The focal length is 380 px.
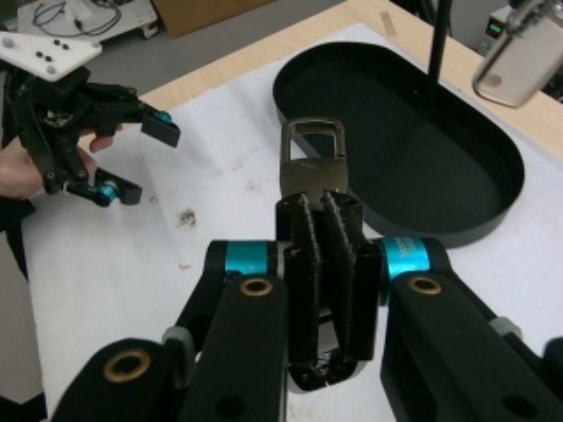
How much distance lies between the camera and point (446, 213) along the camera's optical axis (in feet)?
1.137

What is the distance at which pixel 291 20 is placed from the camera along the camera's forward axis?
5.638 feet

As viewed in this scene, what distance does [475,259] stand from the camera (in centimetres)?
32.3

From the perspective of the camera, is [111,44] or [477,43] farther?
[111,44]

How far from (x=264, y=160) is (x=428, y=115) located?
0.185 m

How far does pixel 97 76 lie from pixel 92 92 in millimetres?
1563

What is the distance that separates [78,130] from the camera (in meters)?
0.335

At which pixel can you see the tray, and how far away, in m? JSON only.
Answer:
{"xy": [431, 141], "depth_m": 0.396}

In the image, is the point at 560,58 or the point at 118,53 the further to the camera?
the point at 118,53

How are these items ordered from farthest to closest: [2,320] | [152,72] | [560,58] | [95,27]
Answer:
[95,27]
[152,72]
[2,320]
[560,58]

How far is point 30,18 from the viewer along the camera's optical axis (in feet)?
6.252

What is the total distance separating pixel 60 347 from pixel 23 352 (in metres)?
0.899

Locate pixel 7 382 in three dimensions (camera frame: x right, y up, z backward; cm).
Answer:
(-71.7, -45.0, -98.5)

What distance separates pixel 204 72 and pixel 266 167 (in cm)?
23.5

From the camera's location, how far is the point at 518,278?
30.9 centimetres

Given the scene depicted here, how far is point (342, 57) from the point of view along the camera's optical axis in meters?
0.484

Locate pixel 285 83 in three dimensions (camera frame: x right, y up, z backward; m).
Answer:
(0.005, 0.159, -0.476)

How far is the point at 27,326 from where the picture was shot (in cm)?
106.7
